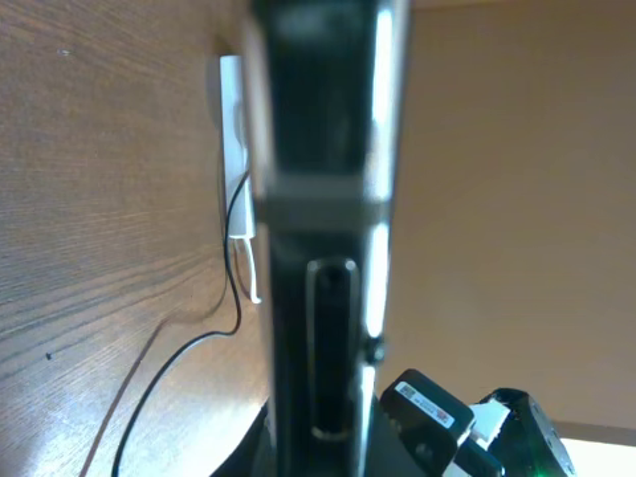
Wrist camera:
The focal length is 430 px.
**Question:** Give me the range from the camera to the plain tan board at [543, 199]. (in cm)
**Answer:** About 80.3 cm from the camera.

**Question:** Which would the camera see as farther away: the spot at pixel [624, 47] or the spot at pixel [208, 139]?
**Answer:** Farther: the spot at pixel [624, 47]

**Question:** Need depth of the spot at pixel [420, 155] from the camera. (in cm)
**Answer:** 84.1 cm from the camera.

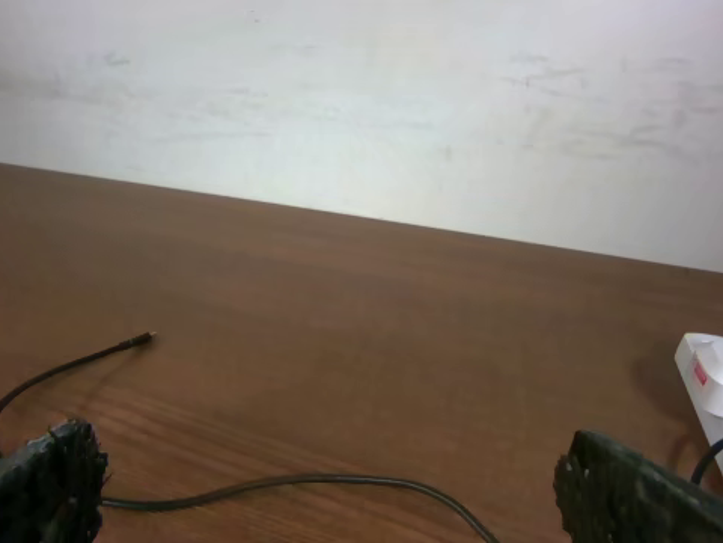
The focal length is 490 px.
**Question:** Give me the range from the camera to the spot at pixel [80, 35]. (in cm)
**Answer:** About 64.0 cm from the camera.

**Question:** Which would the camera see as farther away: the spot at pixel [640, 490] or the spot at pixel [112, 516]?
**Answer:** Farther: the spot at pixel [112, 516]

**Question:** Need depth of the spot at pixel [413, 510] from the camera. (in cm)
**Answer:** 27.8 cm from the camera.

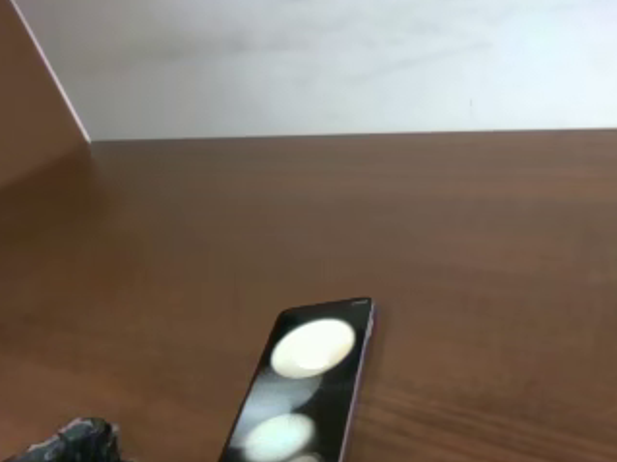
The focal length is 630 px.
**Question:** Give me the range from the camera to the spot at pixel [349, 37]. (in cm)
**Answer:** About 71.5 cm from the camera.

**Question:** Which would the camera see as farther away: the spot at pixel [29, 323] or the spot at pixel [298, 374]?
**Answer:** Farther: the spot at pixel [29, 323]

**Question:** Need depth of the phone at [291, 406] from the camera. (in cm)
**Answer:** 37.2 cm from the camera.

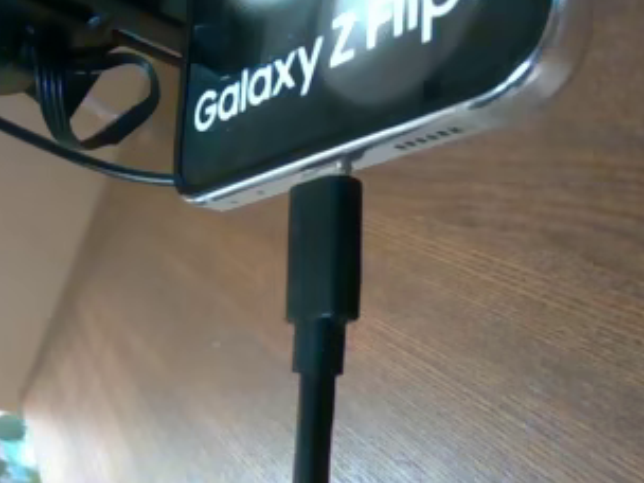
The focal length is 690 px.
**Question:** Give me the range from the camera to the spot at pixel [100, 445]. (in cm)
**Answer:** About 59.4 cm from the camera.

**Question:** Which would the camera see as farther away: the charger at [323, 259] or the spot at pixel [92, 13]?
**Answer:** Farther: the spot at pixel [92, 13]

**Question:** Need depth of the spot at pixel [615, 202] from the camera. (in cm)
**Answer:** 25.4 cm from the camera.

